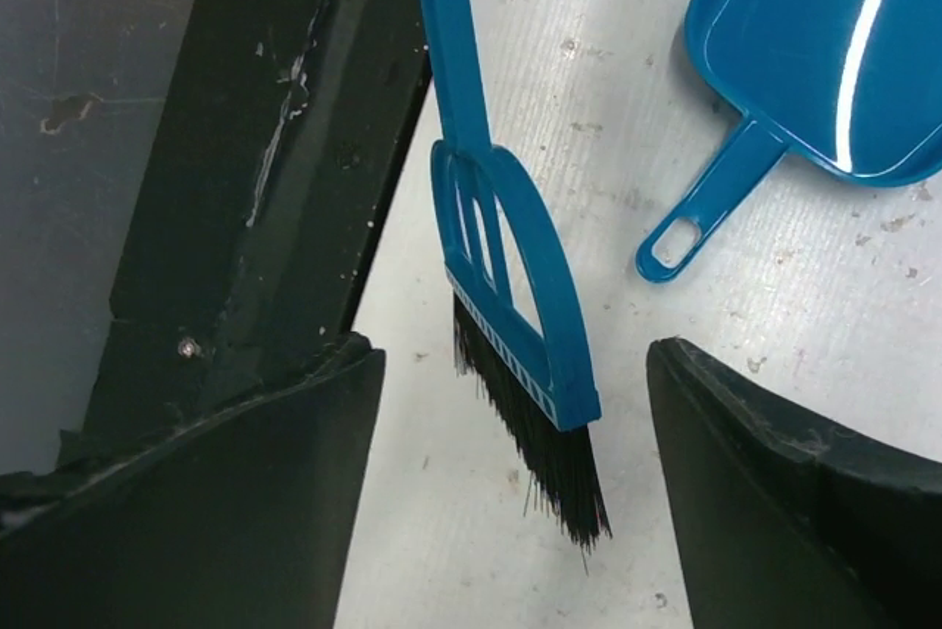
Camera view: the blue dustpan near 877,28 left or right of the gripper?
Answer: Right.
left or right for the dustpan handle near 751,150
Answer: Right.
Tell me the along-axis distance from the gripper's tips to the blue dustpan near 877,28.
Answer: 15.8 cm.
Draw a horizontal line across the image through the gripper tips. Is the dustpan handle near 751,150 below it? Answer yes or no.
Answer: No.
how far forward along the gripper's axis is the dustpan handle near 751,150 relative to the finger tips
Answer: 11.9 cm.
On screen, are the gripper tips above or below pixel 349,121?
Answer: Below.
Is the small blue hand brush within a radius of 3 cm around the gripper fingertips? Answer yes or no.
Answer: Yes.
